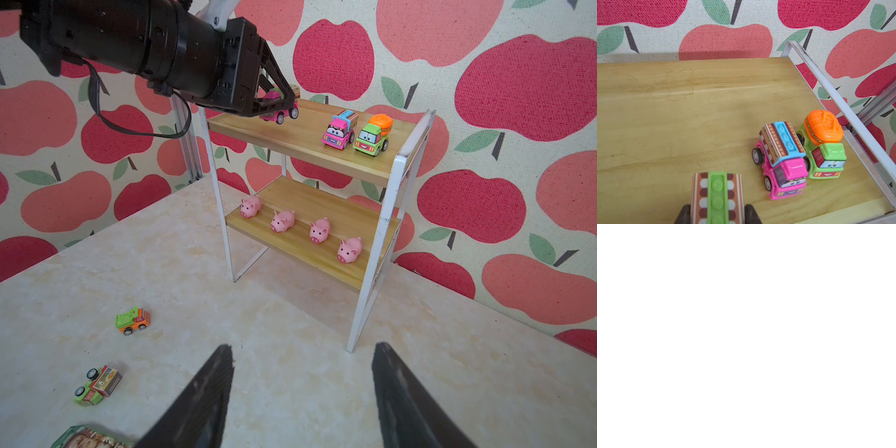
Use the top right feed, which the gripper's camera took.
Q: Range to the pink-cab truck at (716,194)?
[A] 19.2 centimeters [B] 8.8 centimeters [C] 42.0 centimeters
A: B
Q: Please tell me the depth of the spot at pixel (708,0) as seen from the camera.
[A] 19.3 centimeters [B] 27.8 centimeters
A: B
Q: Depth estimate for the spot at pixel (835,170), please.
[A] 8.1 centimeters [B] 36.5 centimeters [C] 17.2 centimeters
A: C
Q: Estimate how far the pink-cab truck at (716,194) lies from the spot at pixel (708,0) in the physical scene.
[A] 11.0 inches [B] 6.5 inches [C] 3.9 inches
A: A
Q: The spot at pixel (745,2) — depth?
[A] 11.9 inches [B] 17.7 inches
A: A
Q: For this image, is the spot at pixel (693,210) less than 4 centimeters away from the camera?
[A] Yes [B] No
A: B
